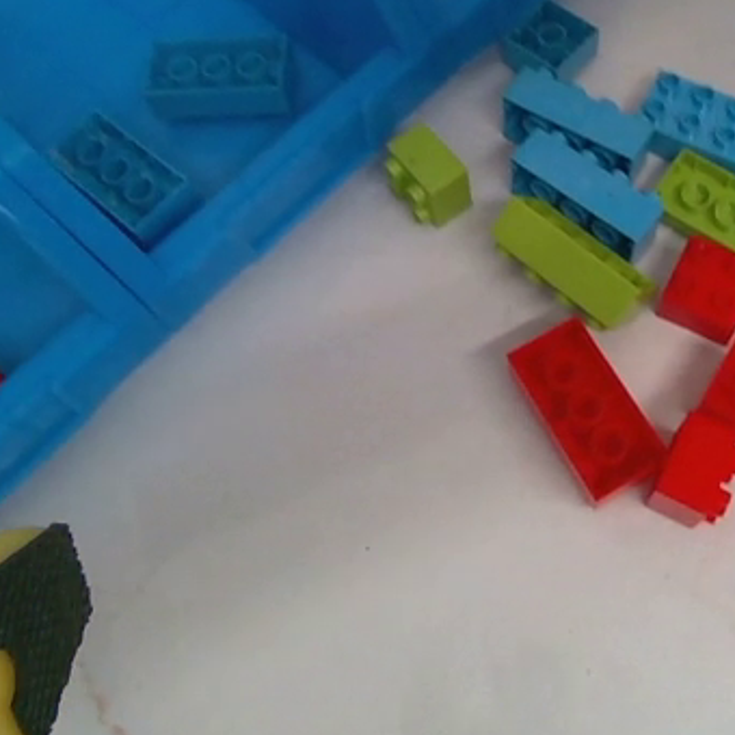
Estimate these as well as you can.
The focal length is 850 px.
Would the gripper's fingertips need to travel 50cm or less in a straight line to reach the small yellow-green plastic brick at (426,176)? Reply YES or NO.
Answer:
YES.
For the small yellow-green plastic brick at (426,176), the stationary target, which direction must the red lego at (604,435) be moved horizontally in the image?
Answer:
left
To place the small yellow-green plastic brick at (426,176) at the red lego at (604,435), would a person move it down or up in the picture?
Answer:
down
